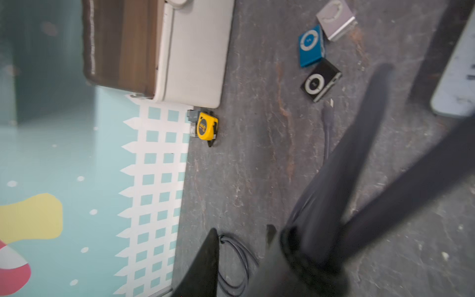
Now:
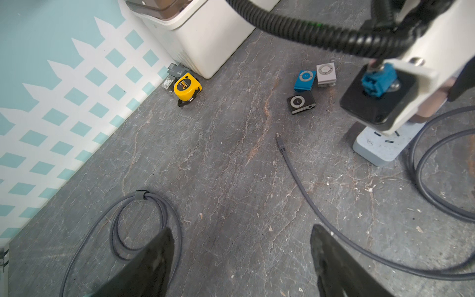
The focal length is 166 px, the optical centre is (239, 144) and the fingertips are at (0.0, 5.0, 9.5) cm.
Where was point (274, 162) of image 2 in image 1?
[317, 171]
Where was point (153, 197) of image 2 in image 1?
[228, 240]
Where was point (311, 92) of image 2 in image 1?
[326, 59]
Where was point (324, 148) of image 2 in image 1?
[378, 129]
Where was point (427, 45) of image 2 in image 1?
out of view
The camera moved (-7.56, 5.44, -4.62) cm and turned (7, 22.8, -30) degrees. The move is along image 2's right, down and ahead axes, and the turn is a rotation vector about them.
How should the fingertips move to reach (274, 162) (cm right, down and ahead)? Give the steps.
Match in image 1: (317, 171)
Lens distortion: small
With the camera's turn undone = (317, 171) rotated by (-7, -22.8, 30) degrees = (223, 207)
Shift in x = 223 - 274 = -51 px
Pixels from centre = 223 - 239 = -16 px
Depth = (focal length * move right - pixels from centre * move ahead) / shift = (166 * (-7.56) - (-16) * (-4.62)) / (-51) = (-1254.96 - 73.92) / (-51) = -1328.88 / (-51) = 26.1 cm
Right of the camera: about 5.3 cm
Down from the camera: about 2.7 cm
From the fingertips = (right, down, depth) - fingertips = (5.3, 2.7, 26.1) - (0.0, 5.0, 9.5) = (5.3, -2.3, 16.6) cm
Is that point where the fingertips would close? no
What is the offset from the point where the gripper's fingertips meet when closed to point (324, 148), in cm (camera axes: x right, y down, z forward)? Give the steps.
Match in image 1: (378, 129)
Lens distortion: small
With the camera's turn undone = (378, 129) rotated by (-7, -22.8, 30) degrees = (281, 193)
Shift in y = 193 - 148 = 45 px
Pixels from centre = 193 - 144 = 49 px
Depth = (focal length * move down - pixels from centre * move ahead) / shift = (166 * 5.44 - 49 * (-4.62)) / 45 = (903.04 - (-226.38)) / 45 = 1129.42 / 45 = 25.1 cm
Right of the camera: about 12.7 cm
Down from the camera: about 0.7 cm
From the fingertips = (right, down, depth) - fingertips = (12.7, 0.7, 25.1) - (0.0, 5.0, 9.5) = (12.7, -4.3, 15.6) cm
Is that point where the fingertips would close? no
